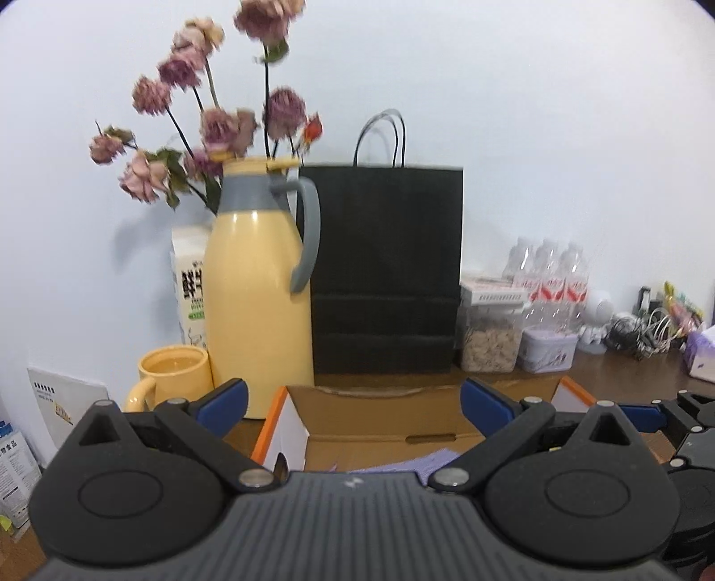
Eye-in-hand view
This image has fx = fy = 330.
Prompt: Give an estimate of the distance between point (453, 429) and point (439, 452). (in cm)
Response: 5.7

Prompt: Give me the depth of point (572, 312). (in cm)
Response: 57.2

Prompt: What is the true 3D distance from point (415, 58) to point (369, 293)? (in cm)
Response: 46.5

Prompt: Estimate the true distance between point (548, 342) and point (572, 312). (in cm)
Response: 13.8

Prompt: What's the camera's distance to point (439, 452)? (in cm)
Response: 30.1

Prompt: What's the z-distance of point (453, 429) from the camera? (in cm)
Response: 35.0

